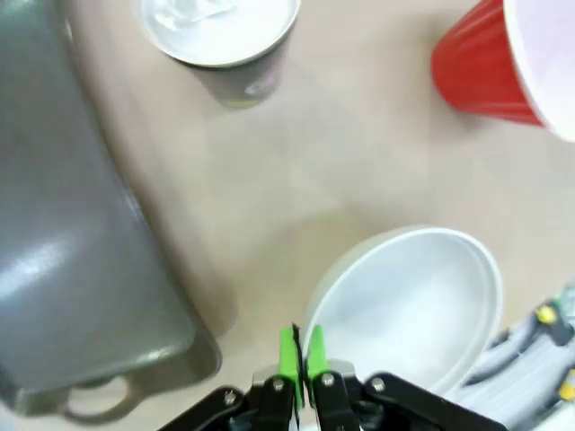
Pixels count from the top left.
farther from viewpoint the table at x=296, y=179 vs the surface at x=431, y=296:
The table at x=296, y=179
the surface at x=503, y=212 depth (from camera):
0.28 m
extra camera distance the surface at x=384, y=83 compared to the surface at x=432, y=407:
0.14 m
